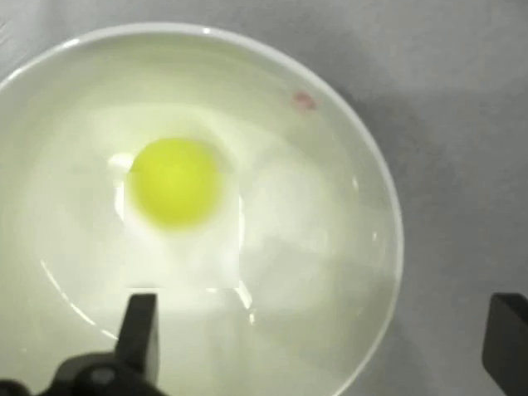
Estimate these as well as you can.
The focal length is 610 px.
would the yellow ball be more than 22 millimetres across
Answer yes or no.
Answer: Yes
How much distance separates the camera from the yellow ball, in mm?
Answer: About 250 millimetres
